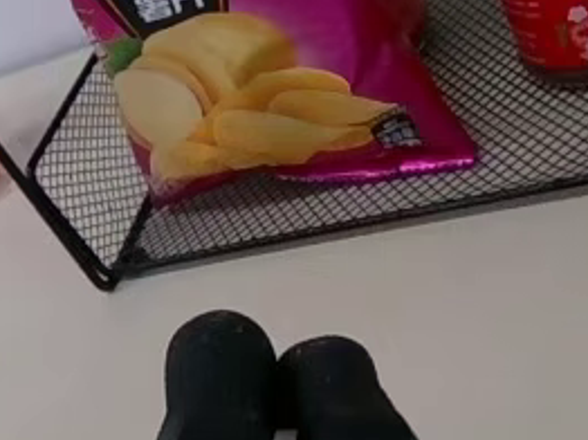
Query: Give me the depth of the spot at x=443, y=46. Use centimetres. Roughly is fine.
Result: It's 40 cm away.
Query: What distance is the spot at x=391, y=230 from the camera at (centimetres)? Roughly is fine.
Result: Roughly 33 cm.
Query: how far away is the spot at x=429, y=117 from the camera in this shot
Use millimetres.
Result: Roughly 325 mm.
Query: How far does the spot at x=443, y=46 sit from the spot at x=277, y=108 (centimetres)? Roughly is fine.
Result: Best guess: 12 cm.
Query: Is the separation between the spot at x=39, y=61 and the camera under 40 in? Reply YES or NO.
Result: YES
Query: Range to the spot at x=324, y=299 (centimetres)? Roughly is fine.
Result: Approximately 31 cm.
